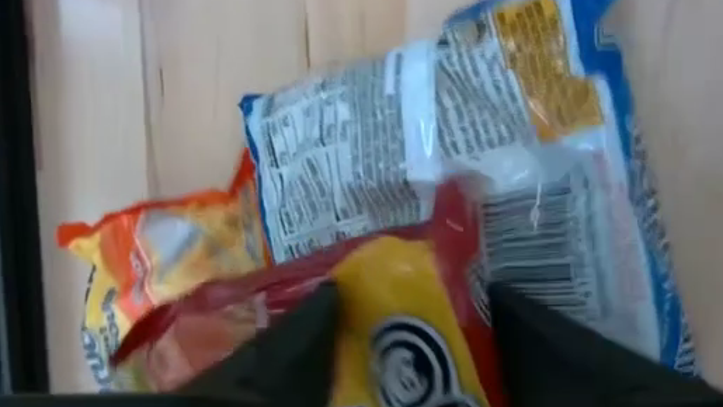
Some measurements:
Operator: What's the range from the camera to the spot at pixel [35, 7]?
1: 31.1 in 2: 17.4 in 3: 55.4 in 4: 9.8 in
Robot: 4
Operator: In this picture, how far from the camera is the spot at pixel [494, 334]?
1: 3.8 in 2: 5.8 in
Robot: 1
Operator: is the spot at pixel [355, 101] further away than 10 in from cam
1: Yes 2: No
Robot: 2
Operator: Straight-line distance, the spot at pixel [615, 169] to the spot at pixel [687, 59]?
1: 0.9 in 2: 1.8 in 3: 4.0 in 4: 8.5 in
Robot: 2
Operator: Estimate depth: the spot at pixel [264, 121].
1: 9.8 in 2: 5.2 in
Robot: 2
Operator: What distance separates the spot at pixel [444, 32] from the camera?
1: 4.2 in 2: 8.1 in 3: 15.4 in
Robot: 1
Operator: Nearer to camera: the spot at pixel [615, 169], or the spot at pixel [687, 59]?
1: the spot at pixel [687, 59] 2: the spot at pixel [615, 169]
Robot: 2
